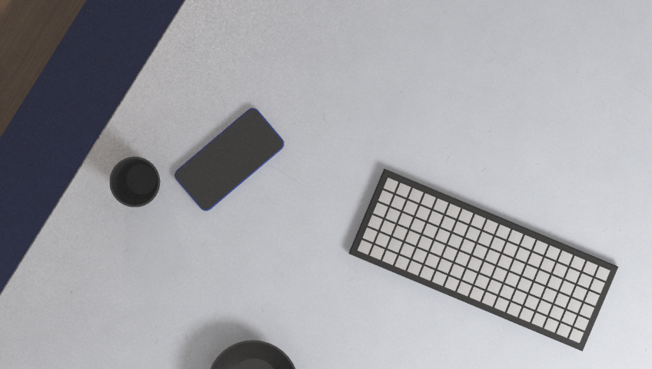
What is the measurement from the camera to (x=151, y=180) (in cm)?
279.7

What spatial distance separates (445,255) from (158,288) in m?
0.41

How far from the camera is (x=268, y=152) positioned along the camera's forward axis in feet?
9.16

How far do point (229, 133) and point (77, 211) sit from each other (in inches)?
9.56

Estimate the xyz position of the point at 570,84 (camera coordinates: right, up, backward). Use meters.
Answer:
(0.344, 0.141, -2.795)

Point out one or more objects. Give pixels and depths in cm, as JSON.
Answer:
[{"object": "cup", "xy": [134, 181], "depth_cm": 279.7}, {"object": "phone", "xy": [229, 159], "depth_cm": 279.1}]

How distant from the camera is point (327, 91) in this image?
2.79 meters

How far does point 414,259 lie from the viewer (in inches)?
109.86

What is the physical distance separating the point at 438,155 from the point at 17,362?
0.67m

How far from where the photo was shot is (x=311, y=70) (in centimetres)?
279.4

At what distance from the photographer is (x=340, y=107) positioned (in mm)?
2796

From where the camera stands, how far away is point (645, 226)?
2802mm

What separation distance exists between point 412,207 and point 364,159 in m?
0.10

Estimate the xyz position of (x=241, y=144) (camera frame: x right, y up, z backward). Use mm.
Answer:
(-119, 57, -2790)

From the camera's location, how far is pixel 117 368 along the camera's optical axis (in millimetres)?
2811
